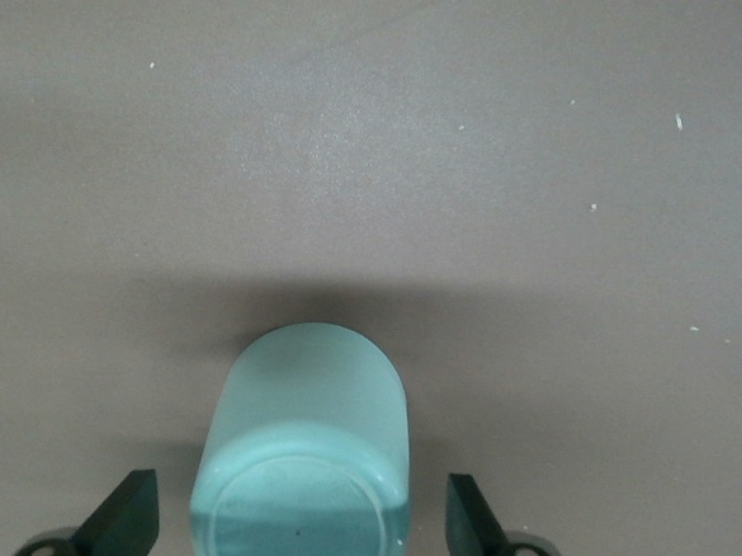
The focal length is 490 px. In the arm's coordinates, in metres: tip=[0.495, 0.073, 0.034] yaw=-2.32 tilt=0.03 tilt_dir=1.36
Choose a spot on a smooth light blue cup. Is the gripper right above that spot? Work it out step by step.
Smooth light blue cup: at (301, 500)
Where the gripper would land: (307, 485)
Error right in the image: about 0.003 m
Error up in the image: about 0.019 m (as if seen from straight overhead; perspective puts the point's pixel below the landing spot)
Image right, in the arm's axes = (cos(yaw), sin(yaw)) = (cos(-2.32), sin(-2.32)) = (-0.681, -0.732)
Image up, in the arm's axes = (-sin(yaw), cos(yaw)) = (0.732, -0.681)
Move = error right * image right + error up * image up = 0.003 * (-0.681, -0.732) + 0.019 * (0.732, -0.681) = (0.012, -0.015) m
New position = tip + move = (0.495, 0.073) + (0.012, -0.015) = (0.507, 0.058) m
Length of the move = sqrt(0.012^2 + (-0.015)^2) = 0.019 m
Lined up (within 0.02 m)? 0.019 < 0.02, so yes
